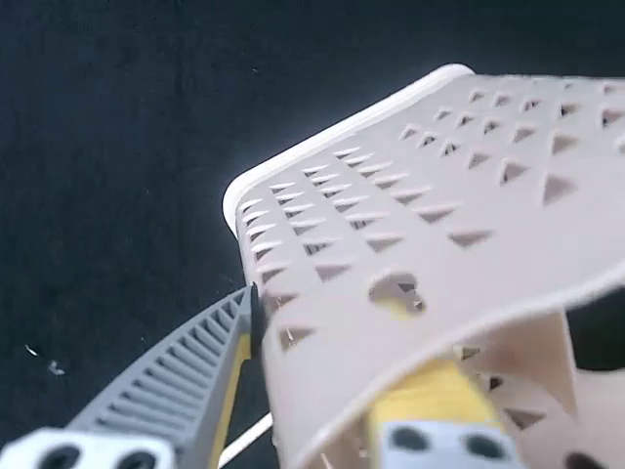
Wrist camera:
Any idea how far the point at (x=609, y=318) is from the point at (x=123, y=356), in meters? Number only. 0.266
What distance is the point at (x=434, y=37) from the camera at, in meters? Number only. 0.247
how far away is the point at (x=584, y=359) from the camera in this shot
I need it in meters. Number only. 0.244
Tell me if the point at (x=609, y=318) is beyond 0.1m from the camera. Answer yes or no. Yes.
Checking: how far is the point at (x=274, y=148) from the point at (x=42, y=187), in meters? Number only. 0.133
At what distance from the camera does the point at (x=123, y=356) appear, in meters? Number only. 0.240
